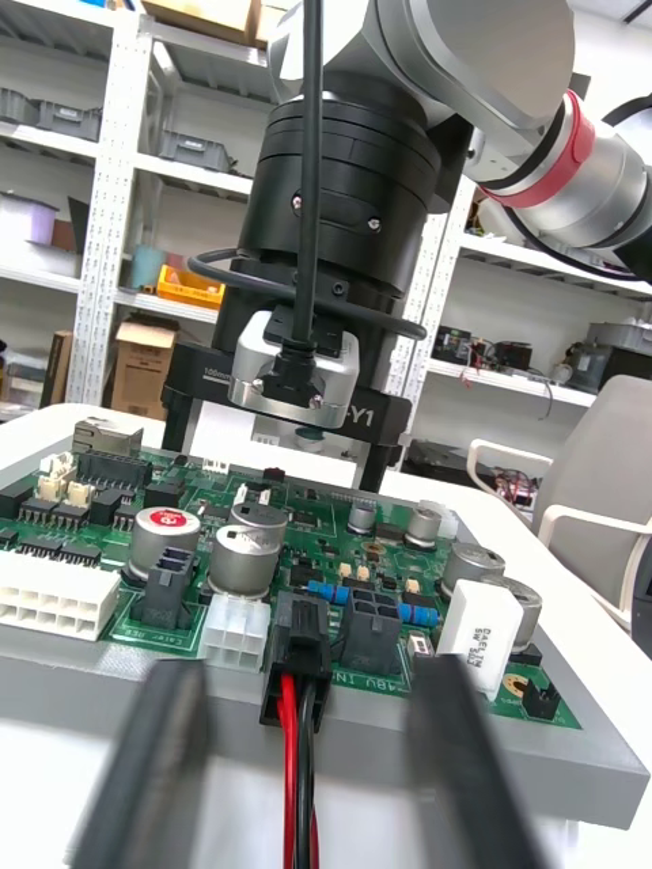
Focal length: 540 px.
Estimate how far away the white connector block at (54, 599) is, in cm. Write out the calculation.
True span ≈ 1.6 cm
Edges: (48, 633), (61, 564)
Span in pixels = √((61 − 48)² + (633 − 564)²) = 70 px
Depth = focal length × true span / span in pixels = 540 × 1.6 / 70 = 12.3 cm
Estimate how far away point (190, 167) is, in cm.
212.6
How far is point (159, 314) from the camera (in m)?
2.452
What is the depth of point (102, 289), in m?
2.249
